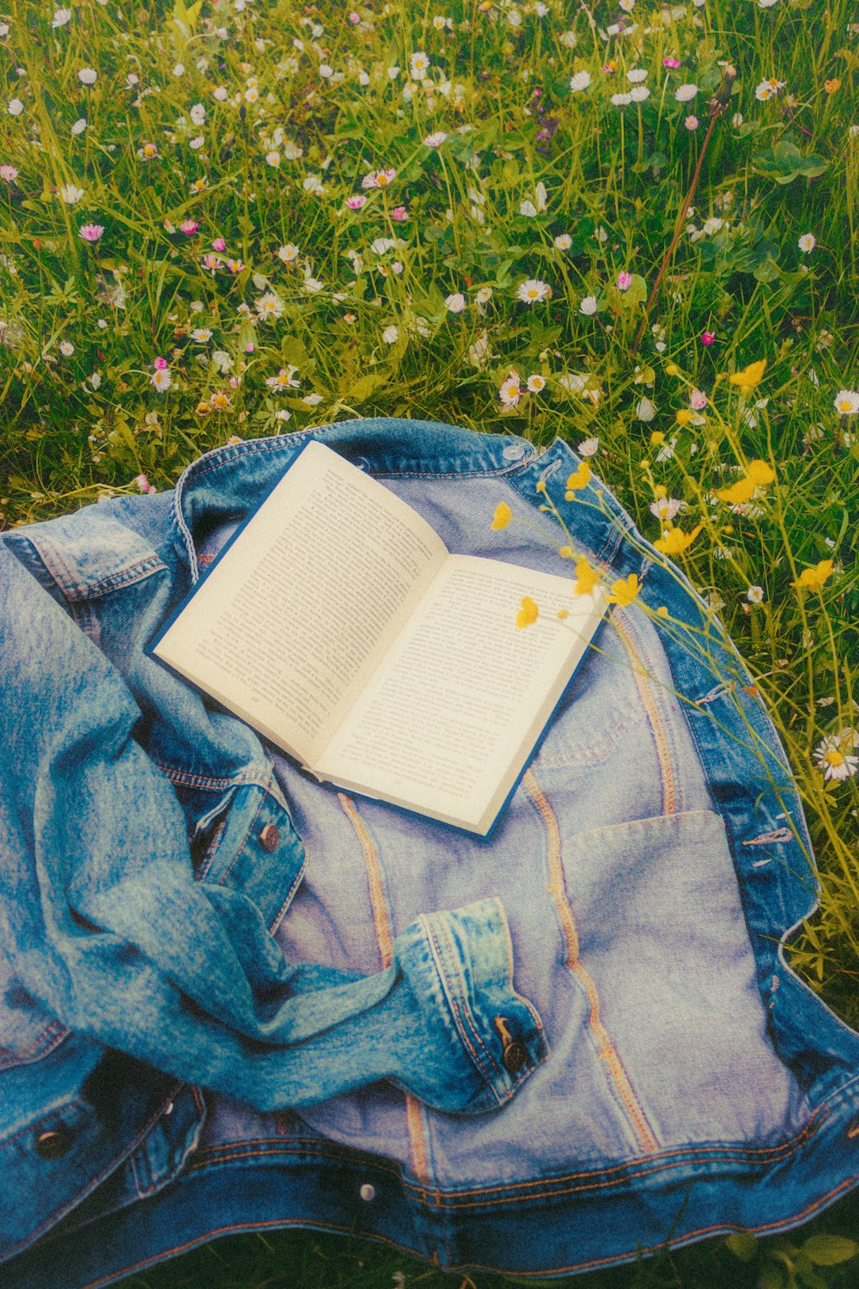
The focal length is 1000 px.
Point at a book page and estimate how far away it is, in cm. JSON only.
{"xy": [306, 602], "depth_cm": 67.7}
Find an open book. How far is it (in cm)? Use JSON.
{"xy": [379, 646], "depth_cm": 69.7}
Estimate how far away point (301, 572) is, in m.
0.681
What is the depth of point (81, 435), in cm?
88.8
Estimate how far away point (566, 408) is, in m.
0.838
